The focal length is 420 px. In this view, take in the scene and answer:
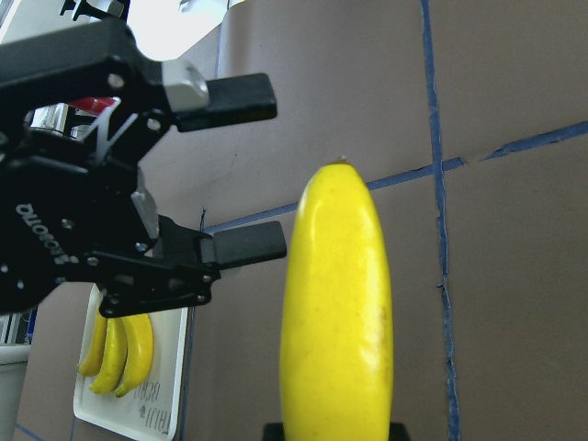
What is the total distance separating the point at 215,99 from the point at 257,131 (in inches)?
17.78

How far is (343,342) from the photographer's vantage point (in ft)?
0.387

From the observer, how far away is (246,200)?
1.990 feet

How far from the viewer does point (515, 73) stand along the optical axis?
14.58 inches

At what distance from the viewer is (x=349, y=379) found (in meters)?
0.115

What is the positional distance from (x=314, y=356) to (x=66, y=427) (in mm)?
974

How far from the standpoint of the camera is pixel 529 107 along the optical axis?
356 mm

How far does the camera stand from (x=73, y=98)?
157mm

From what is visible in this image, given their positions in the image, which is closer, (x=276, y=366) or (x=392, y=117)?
(x=392, y=117)

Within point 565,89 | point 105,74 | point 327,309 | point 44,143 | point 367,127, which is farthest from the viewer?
point 367,127

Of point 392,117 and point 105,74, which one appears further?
point 392,117

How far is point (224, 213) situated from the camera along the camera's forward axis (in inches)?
25.16

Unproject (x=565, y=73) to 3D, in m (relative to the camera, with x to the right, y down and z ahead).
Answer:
(0.218, -0.118, 0.341)

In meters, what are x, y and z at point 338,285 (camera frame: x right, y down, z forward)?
(0.013, 0.019, 0.125)

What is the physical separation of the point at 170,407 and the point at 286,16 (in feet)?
1.995

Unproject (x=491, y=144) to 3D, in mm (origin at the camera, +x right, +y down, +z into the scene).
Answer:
(172, -65, 371)

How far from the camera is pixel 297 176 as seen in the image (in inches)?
21.39

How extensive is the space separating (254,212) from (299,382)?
1.560 ft

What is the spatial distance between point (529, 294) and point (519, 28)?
0.767 ft

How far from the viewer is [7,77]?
149mm

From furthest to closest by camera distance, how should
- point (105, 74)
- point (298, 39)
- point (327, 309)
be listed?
point (298, 39), point (105, 74), point (327, 309)

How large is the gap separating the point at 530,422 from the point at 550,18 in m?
0.325

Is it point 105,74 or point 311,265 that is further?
point 105,74
